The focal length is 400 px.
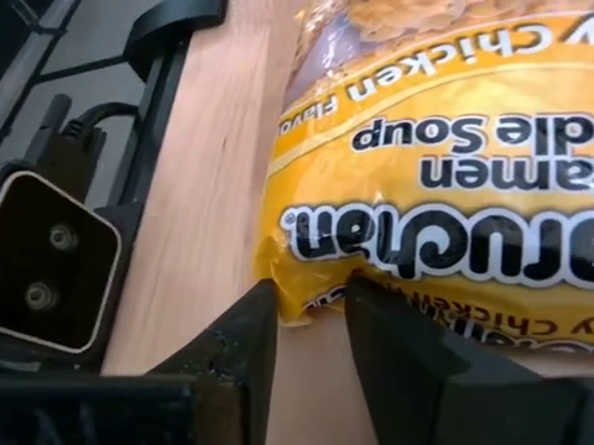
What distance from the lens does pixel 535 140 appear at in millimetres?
81

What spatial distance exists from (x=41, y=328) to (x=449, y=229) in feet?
0.342

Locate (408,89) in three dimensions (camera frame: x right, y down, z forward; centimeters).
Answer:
(2.6, -3.1, 9.6)

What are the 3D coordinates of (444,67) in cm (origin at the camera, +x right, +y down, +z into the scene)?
(3.5, -3.7, 9.6)

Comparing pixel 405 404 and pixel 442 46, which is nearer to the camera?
pixel 405 404

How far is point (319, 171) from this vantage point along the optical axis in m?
0.095

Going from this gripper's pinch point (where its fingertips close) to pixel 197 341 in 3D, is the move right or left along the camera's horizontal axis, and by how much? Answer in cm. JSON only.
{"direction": "left", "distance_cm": 2.1}

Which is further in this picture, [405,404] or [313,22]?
[313,22]

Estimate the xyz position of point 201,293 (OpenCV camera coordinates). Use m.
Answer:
(-0.031, 0.023, 0.126)

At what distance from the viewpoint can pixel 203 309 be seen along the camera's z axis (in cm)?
12.3

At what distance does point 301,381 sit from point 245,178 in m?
0.074

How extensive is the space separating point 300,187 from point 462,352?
0.160 feet

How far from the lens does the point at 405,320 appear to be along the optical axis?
0.258 feet

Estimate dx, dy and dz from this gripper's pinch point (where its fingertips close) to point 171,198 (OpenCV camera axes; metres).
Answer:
(-0.052, -0.028, 0.041)

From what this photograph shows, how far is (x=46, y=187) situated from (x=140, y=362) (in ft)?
0.194

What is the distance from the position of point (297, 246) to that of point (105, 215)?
0.098 metres

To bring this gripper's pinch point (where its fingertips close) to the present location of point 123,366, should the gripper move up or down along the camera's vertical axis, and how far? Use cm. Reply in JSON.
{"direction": "down", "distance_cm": 2.6}

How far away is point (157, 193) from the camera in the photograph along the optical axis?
0.154 metres

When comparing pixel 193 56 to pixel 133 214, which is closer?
pixel 133 214

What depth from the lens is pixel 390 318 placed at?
8.0 cm

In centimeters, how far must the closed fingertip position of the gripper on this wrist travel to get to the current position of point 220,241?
4.1

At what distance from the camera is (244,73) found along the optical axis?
0.582 ft

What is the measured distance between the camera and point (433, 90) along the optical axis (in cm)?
9.4

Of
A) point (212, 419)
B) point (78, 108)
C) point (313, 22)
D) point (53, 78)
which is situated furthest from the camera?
point (53, 78)

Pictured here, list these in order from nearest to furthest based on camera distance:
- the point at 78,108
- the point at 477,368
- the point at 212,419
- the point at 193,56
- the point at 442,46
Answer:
the point at 212,419, the point at 477,368, the point at 442,46, the point at 193,56, the point at 78,108

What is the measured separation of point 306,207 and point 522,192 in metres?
0.043

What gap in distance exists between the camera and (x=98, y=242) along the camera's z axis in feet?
0.407
